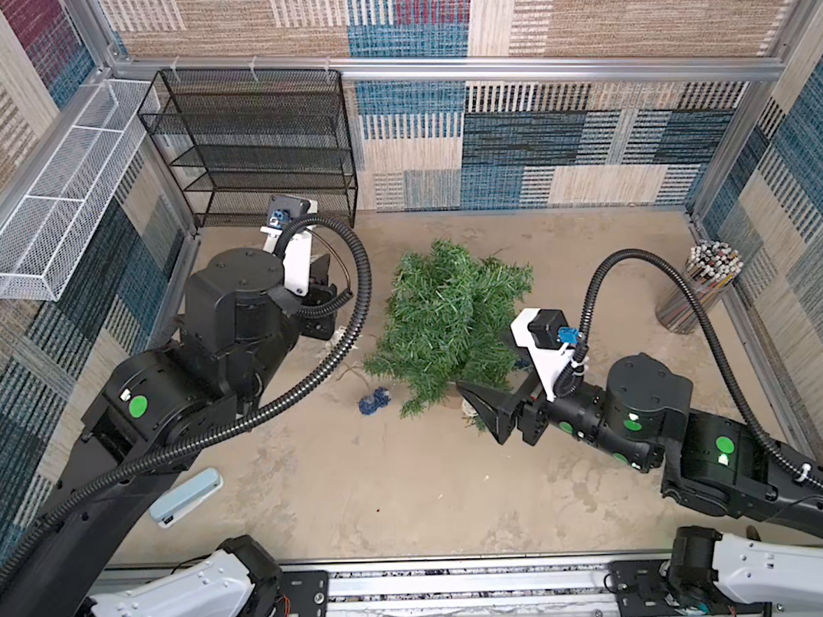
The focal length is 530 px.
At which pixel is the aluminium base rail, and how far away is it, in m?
(368, 616), 0.739 m
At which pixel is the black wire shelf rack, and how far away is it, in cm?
(243, 147), 113.1 cm
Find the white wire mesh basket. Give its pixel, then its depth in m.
(32, 259), 0.709 m
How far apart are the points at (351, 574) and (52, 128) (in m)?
0.81
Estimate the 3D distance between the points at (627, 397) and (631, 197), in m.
0.90
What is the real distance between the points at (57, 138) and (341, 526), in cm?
73.4
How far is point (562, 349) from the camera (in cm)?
51.4
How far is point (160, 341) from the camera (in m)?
0.42
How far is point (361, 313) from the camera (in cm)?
37.4
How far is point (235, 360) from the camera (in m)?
0.42
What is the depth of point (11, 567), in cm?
35.8
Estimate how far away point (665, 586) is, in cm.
74.5
